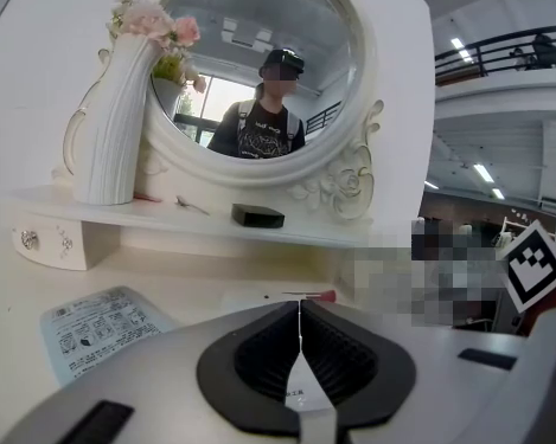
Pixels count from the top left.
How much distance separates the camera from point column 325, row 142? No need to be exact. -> Roughly 327 mm
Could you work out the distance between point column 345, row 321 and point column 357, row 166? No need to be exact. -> Roughly 378 mm
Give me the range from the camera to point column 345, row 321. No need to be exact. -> Roughly 77 mm
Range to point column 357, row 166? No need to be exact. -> Roughly 375 mm
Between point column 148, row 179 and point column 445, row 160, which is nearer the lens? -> Point column 148, row 179
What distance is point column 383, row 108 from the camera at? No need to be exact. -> Roughly 340 mm
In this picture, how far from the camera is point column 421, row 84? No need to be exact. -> Roughly 409 mm
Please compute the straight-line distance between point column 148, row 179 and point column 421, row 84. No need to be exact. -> Roughly 832 mm
